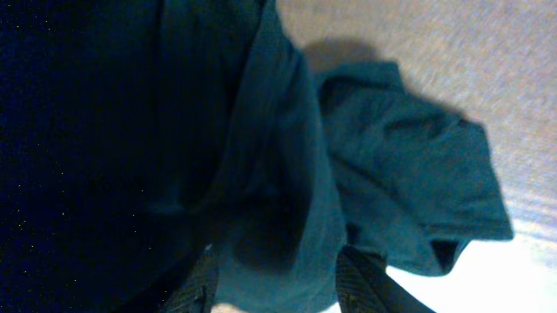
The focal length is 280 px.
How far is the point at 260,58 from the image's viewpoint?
0.155 m

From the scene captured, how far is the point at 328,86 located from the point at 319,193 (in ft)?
0.205

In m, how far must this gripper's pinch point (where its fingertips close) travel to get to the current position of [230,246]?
0.059

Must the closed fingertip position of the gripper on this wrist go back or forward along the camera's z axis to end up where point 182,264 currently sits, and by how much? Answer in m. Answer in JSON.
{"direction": "back", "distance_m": 0.020}

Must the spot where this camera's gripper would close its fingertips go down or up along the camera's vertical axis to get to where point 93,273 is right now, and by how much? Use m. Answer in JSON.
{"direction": "down", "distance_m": 0.029}

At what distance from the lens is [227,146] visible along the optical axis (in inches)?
6.14

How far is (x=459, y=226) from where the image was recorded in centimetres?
16.9

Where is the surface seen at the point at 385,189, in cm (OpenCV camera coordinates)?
(6.5, 2.0, 16.7)

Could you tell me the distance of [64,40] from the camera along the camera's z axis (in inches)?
6.13

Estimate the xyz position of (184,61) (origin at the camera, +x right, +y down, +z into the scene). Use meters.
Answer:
(-0.052, -0.053, 0.159)

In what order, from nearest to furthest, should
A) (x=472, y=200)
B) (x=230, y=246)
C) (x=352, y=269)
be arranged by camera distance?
(x=352, y=269), (x=230, y=246), (x=472, y=200)

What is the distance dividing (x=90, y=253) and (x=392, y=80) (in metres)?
0.195

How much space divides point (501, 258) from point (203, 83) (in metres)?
0.217

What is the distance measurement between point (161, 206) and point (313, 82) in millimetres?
110

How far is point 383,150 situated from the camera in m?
0.166

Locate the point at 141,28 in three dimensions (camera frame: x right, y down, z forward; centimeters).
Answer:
(-7.6, -7.2, 15.8)

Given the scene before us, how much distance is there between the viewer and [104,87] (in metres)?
0.158

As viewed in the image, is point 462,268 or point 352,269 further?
point 462,268

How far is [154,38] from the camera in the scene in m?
0.158

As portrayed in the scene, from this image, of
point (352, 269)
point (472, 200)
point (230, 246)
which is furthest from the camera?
point (472, 200)

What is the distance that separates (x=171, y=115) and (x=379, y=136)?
119 millimetres

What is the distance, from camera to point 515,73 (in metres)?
0.168

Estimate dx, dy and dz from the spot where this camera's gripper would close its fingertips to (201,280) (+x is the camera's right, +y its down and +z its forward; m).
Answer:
(-0.022, 0.002, -0.011)

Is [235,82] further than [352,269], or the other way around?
[235,82]

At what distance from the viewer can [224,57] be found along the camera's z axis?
0.522 ft

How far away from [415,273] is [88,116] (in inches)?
8.49
